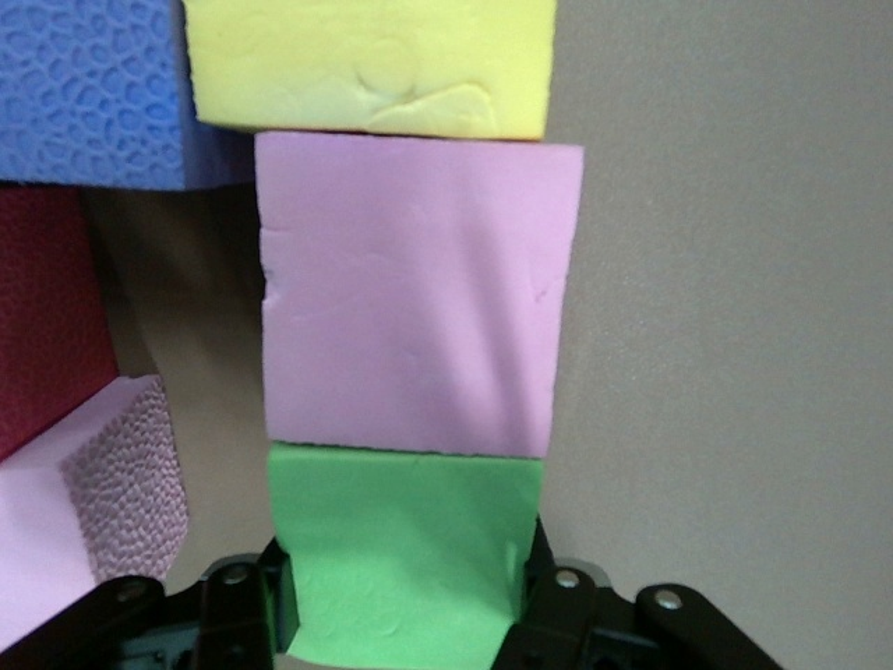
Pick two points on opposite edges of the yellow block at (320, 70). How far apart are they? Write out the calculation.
Actual size: about 6.1 cm
Opposite edges: (193, 70), (550, 70)
Apparent size = 550 - 193 = 357 px
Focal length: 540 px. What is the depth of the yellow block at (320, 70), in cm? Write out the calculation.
Depth = focal length * actual size / apparent size = 540 * 6.1 / 357 = 9.2 cm
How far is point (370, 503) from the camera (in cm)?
11.6
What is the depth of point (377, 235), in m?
0.098
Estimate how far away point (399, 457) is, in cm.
11.2
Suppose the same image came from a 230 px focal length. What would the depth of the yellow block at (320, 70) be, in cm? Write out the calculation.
Depth = focal length * actual size / apparent size = 230 * 6.1 / 357 = 3.9 cm
